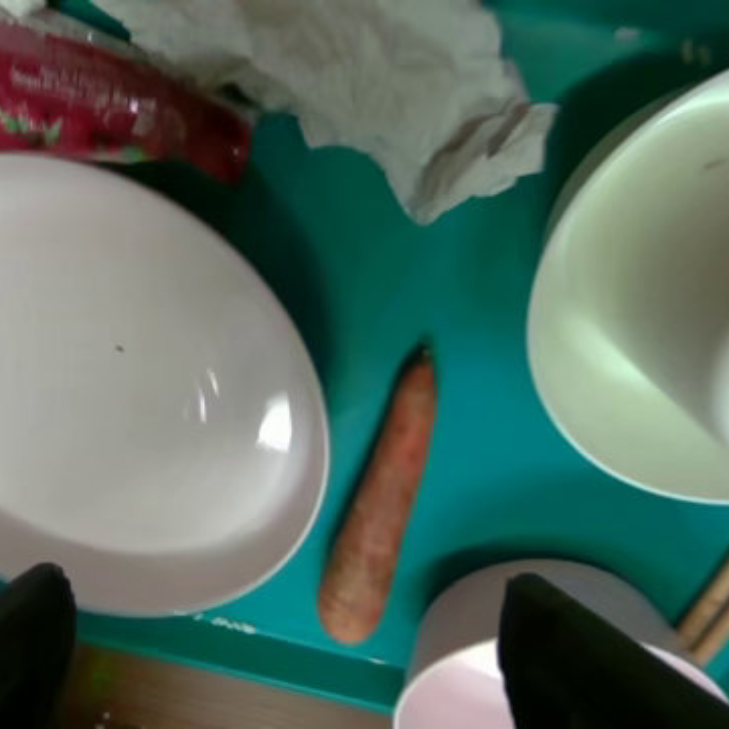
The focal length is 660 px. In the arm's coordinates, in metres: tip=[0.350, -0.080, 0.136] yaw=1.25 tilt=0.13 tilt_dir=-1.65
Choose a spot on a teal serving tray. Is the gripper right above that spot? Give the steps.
Teal serving tray: at (383, 282)
Spot straight below the gripper: (343, 272)
Error right in the picture: about 0.014 m
Error up in the picture: about -0.003 m
Picture right, in the arm's axes = (cos(yaw), sin(yaw)) = (cos(1.25), sin(1.25)) = (0.315, 0.949)
Picture up, in the arm's axes = (-sin(yaw), cos(yaw)) = (-0.949, 0.315)
Move = error right * picture right + error up * picture up = 0.014 * (0.315, 0.949) + (-0.003) * (-0.949, 0.315) = (0.007, 0.012) m
Target = tip + move = (0.350, -0.080) + (0.007, 0.012) = (0.357, -0.068) m
Distance to move = sqrt(0.007^2 + 0.012^2) = 0.014 m
Lined up (within 0.02 m)? 0.014 < 0.02, so yes
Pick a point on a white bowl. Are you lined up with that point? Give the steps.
White bowl: at (452, 697)
Spot straight below the gripper: (343, 272)
Error right in the picture: about 0.057 m
Error up in the picture: about -0.188 m
Picture right, in the arm's axes = (cos(yaw), sin(yaw)) = (cos(1.25), sin(1.25)) = (0.315, 0.949)
Picture up, in the arm's axes = (-sin(yaw), cos(yaw)) = (-0.949, 0.315)
Move = error right * picture right + error up * picture up = 0.057 * (0.315, 0.949) + (-0.188) * (-0.949, 0.315) = (0.196, -0.005) m
Target = tip + move = (0.350, -0.080) + (0.196, -0.005) = (0.546, -0.085) m
Distance to move = sqrt(0.196^2 + (-0.005)^2) = 0.196 m
Lined up (within 0.02 m)? 0.196 >= 0.02, so no
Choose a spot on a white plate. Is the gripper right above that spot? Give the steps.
White plate: at (73, 371)
Spot straight below the gripper: (343, 272)
Error right in the picture: about -0.098 m
Error up in the picture: about -0.043 m
Picture right, in the arm's axes = (cos(yaw), sin(yaw)) = (cos(1.25), sin(1.25)) = (0.315, 0.949)
Picture up, in the arm's axes = (-sin(yaw), cos(yaw)) = (-0.949, 0.315)
Move = error right * picture right + error up * picture up = -0.098 * (0.315, 0.949) + (-0.043) * (-0.949, 0.315) = (0.010, -0.107) m
Target = tip + move = (0.350, -0.080) + (0.010, -0.107) = (0.360, -0.187) m
Distance to move = sqrt(0.010^2 + (-0.107)^2) = 0.107 m
Lined up (within 0.02 m)? 0.107 >= 0.02, so no
